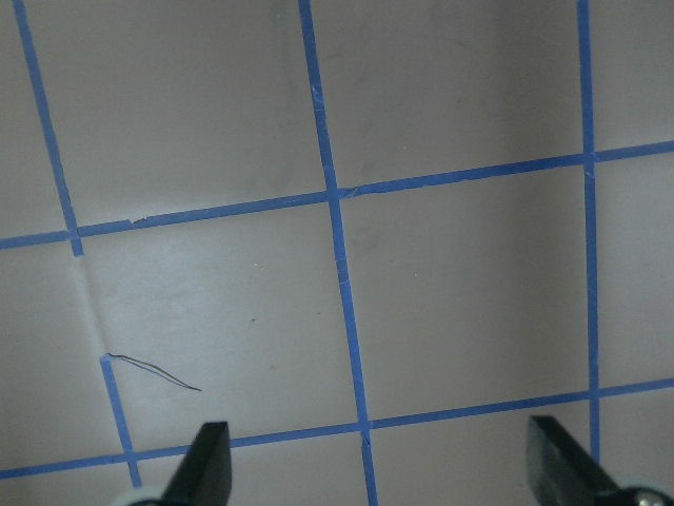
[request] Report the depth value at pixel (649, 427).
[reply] roughly 51.3 cm
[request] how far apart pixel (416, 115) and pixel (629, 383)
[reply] roughly 35.0 cm
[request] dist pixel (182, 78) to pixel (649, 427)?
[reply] roughly 58.1 cm
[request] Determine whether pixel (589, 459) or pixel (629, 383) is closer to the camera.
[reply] pixel (589, 459)
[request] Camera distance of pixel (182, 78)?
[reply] roughly 43.0 cm
